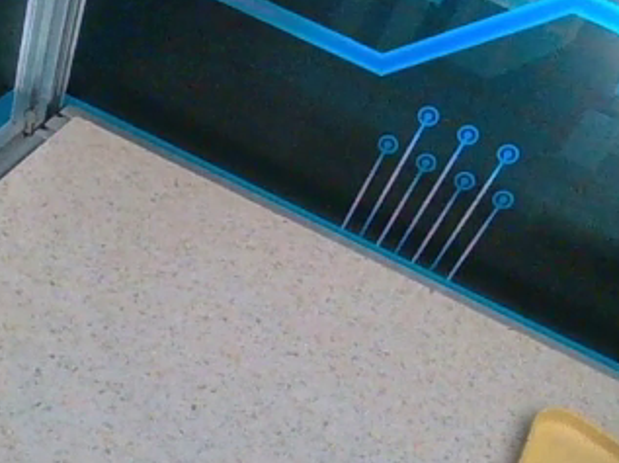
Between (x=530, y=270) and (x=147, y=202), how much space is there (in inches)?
13.80

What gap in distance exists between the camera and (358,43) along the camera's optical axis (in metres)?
0.647

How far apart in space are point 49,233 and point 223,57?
229 mm

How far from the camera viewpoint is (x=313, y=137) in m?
0.699

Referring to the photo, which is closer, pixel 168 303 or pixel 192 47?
pixel 168 303

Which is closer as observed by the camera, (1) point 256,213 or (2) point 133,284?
(2) point 133,284

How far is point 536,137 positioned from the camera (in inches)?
25.78

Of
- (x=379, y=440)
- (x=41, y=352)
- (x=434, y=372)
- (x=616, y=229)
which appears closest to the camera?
(x=41, y=352)

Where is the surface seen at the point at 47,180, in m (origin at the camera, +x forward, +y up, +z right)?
(0.604, 0.042, -0.214)

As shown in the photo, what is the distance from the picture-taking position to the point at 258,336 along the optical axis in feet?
1.852

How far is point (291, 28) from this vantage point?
25.68 inches

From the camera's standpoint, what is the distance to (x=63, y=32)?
0.681 meters

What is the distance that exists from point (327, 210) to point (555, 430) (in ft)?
0.908

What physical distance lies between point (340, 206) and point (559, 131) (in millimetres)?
198

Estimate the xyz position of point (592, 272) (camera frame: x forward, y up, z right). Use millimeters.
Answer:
(706, -37, 247)

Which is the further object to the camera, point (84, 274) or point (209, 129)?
point (209, 129)

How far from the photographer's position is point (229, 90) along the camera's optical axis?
69.4cm

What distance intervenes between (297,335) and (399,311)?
0.361 ft

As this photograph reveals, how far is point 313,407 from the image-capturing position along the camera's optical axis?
1.750 ft

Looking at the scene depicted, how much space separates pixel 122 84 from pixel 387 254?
29.9cm

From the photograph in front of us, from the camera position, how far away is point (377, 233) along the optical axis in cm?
73.5

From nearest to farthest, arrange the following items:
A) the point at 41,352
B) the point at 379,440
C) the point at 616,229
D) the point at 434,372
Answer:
1. the point at 41,352
2. the point at 379,440
3. the point at 434,372
4. the point at 616,229

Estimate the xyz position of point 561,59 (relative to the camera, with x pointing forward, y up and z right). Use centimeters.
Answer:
(61.9, 13.1, 19.1)
